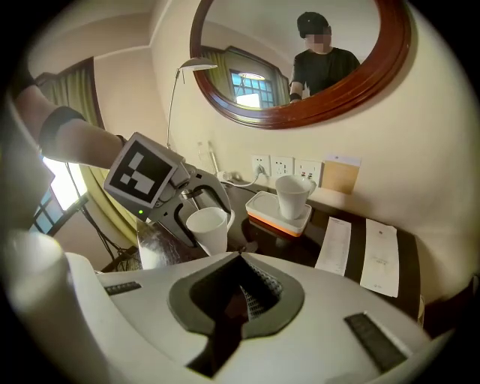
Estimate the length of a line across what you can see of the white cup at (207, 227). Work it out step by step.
Actual size ≈ 8.8 cm
Edges: (203, 248), (213, 207)
Size in the image = √((213 − 203)² + (248 − 207)²) = 42 px
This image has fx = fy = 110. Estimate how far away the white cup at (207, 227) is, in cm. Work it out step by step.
Distance from the camera = focal length × actual size ÷ size in the image = 110 × 8.8 ÷ 42 = 23.0 cm
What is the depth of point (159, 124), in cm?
86.9
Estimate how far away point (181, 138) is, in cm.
87.0
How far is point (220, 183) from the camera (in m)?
0.21
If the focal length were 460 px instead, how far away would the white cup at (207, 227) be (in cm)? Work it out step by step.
Distance from the camera = focal length × actual size ÷ size in the image = 460 × 8.8 ÷ 42 = 96.4 cm
